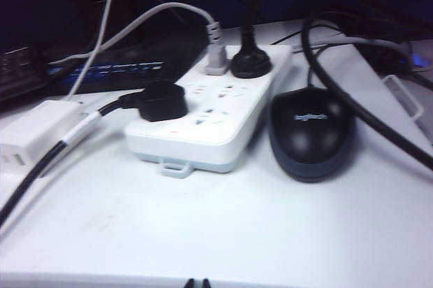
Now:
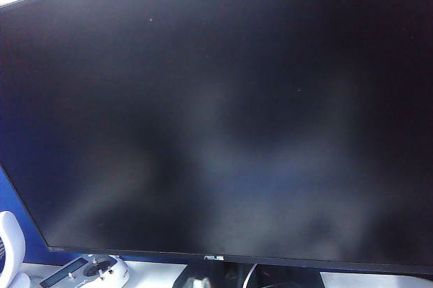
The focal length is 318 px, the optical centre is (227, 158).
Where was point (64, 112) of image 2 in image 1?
out of view
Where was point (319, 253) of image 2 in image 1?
out of view
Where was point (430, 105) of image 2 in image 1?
out of view
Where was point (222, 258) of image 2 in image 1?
out of view
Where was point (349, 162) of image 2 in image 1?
out of view
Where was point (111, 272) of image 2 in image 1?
out of view
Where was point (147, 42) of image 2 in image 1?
out of view
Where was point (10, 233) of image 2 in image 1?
out of view
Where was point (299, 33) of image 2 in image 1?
out of view
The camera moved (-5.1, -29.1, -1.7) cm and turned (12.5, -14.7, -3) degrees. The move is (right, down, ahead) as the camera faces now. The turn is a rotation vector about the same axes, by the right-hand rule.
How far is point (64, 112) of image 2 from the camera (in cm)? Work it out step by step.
In image 1: out of view, so can't triangulate
Depth by eye ≈ 38.0 cm
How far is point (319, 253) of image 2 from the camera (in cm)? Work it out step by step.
In image 1: out of view, so can't triangulate
Depth by eye ≈ 38.0 cm
